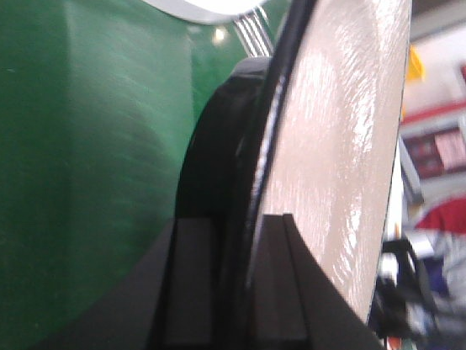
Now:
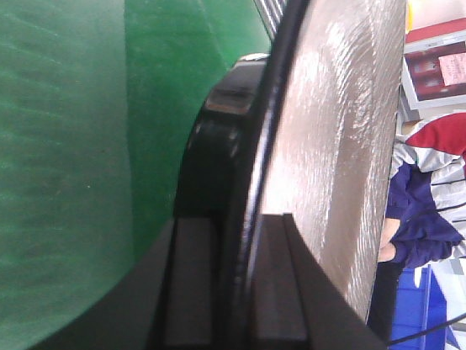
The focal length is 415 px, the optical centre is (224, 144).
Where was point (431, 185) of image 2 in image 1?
[445, 266]
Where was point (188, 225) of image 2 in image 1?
on the gripper
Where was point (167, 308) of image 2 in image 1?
on the gripper
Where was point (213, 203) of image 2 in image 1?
on the gripper
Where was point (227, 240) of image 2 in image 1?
on the gripper
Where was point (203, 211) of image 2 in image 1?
on the gripper
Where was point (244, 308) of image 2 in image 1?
on the gripper
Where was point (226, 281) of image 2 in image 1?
on the gripper
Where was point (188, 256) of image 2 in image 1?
on the gripper
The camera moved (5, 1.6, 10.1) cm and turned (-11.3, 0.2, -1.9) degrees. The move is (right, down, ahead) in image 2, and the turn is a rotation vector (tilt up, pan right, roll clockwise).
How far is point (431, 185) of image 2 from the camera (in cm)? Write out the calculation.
Match in image 1: (445, 266)
Lens distortion: small
Without the rotation = (445, 266) rotated by (11.3, -0.2, 1.9) degrees = (432, 188)
Shift in y = 188 - 185 = 3 px, too small to triangulate
Depth ~ 115.7 cm
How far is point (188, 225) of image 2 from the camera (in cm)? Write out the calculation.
Match in image 1: it moves with the camera, so can't triangulate
Depth ~ 10.2 cm
